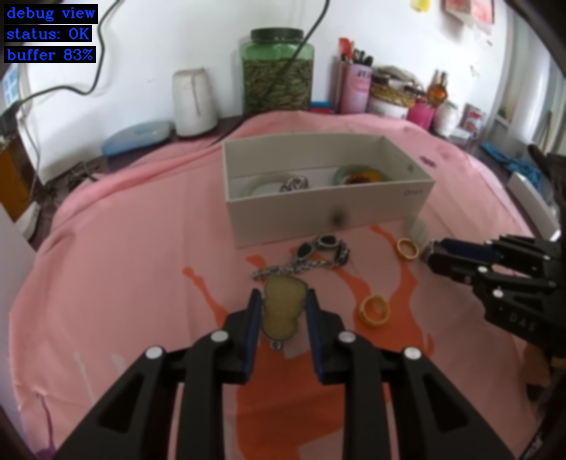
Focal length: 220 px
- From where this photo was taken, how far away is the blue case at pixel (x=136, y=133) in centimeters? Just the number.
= 29.1
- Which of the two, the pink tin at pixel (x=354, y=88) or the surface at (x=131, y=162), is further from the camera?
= pink tin at pixel (x=354, y=88)
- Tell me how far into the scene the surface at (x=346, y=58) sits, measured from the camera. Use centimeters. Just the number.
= 28.9
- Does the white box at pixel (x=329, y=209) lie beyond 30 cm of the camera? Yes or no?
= No.
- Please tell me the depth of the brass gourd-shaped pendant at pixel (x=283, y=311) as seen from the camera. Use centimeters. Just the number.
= 12.3
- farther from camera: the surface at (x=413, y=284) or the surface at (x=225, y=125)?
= surface at (x=225, y=125)
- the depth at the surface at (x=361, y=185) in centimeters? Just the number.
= 14.6
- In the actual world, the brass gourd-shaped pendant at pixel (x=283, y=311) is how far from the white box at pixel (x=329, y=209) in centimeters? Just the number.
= 8.1
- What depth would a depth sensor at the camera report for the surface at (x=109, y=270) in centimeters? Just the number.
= 14.5
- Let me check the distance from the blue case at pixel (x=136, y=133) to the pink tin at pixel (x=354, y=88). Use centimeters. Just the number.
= 41.2
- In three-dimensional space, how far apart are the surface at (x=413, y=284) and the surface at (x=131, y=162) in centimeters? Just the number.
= 40.4
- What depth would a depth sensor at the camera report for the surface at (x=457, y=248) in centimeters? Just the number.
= 14.2
